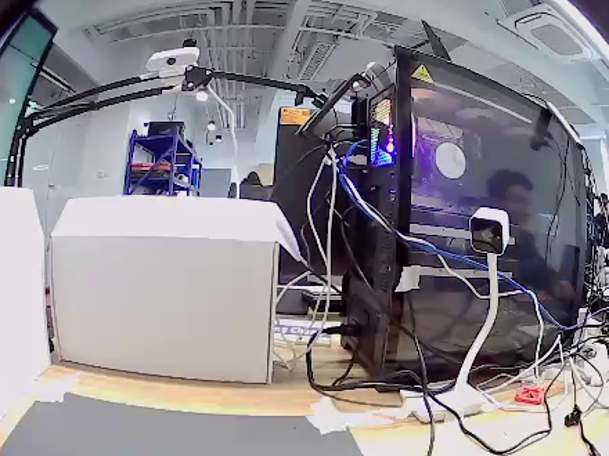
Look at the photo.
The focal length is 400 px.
- depth of point (284, 239): 0.505 meters.
- depth of point (558, 140): 0.518 meters.
- depth to point (252, 256): 0.480 meters.
- distance from camera to point (309, 387): 0.495 meters.
- camera-to-point (501, 156) distance: 0.498 meters.
- far object point (164, 422) vs point (472, 253): Point (472, 253).
- measured distance point (309, 387) to point (472, 253): 0.290 meters.
